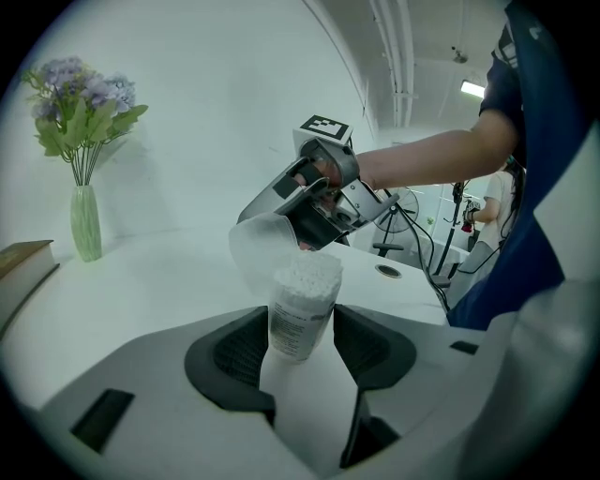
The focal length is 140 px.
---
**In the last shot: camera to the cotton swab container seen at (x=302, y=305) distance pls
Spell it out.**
three inches

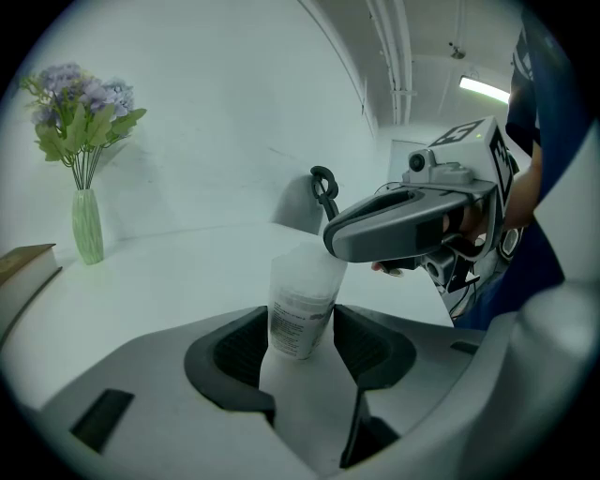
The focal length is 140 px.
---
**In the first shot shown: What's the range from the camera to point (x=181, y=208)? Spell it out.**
thirteen inches

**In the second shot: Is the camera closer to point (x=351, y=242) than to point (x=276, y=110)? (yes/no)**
yes

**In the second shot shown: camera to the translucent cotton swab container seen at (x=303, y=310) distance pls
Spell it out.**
three inches

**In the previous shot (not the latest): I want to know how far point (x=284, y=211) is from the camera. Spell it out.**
five inches

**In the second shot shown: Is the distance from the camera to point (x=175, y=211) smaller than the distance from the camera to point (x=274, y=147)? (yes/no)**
yes

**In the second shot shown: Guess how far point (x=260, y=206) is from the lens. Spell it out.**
twenty-three inches

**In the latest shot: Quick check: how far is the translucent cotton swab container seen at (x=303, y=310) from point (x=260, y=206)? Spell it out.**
twenty-two inches

